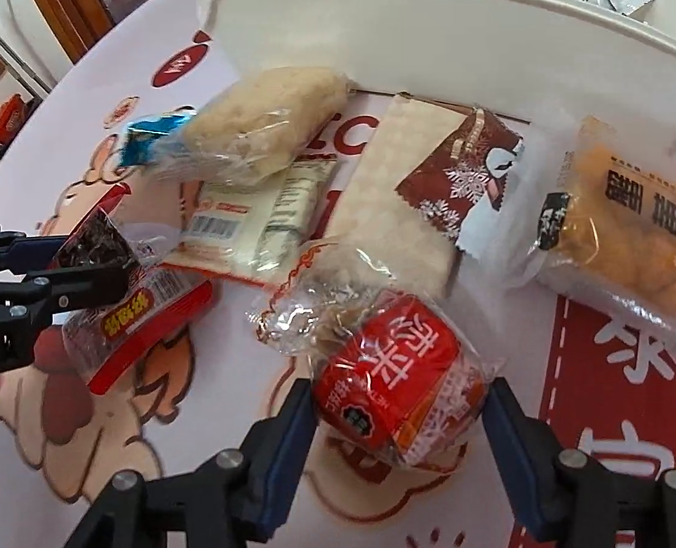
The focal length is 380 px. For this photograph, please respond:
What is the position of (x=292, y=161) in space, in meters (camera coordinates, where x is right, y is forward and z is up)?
(-0.023, 0.171, 0.053)

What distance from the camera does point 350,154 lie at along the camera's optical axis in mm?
192

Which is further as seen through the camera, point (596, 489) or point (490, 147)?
point (490, 147)

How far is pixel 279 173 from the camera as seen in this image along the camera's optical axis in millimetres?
174

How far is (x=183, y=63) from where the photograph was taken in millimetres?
284

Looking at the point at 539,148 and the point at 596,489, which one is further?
the point at 539,148

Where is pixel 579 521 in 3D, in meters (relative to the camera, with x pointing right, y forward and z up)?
(0.043, 0.047, -0.046)

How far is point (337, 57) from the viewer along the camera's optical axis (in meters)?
0.19

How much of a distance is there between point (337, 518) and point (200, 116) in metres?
0.19

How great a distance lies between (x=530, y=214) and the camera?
125 mm

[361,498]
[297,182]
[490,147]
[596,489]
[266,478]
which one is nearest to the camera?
[596,489]

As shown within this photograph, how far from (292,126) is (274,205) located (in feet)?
0.13

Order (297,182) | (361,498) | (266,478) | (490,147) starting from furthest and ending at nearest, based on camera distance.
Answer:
1. (297,182)
2. (490,147)
3. (361,498)
4. (266,478)

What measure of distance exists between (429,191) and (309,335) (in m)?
0.07

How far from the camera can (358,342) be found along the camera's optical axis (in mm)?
104

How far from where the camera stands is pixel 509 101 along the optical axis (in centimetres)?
17.1

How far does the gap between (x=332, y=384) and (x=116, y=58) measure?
474 millimetres

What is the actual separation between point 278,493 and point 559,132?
172mm

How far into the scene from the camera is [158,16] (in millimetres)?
382

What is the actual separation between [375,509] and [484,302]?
9.5 cm

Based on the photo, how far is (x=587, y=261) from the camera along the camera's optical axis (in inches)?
4.23

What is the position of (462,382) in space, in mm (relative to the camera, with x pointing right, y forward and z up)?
(35, 99, -31)

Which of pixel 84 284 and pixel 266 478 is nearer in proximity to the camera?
pixel 266 478
